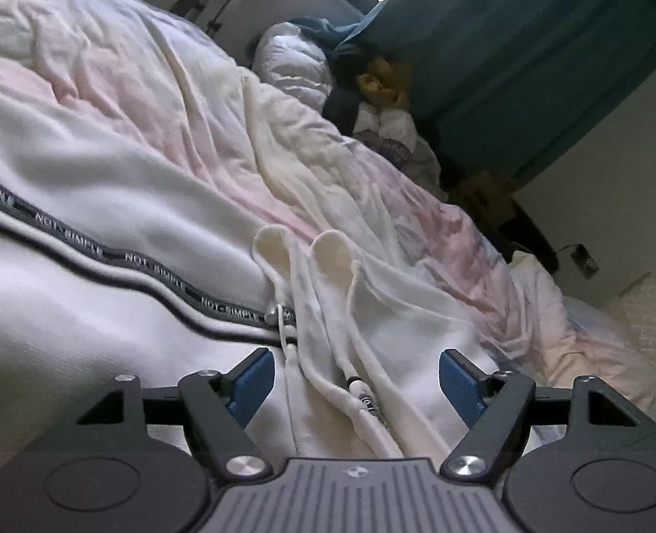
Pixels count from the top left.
[request] Are the camera and the creased quilt at (x=162, y=80) separated by more than 0.18 m? True or false?
[reply] True
[request] Determine whether the point at (x=292, y=463) is positioned farther from the camera than the point at (x=123, y=82). True or false?
[reply] False
[request] What's the camera's distance to the point at (x=562, y=155), in m?
[reply] 1.979 m or so.
[request] In terms of distance from the camera, by what margin does the point at (x=390, y=112) exceed the point at (x=574, y=425), in m?
[reply] About 1.162 m further away.
[request] The point at (x=574, y=425) from the creased quilt at (x=162, y=80), distance, in m?
[reply] About 0.429 m apart.
[request] Camera distance of the point at (x=545, y=158), in m?
[reply] It's 1.997 m away.
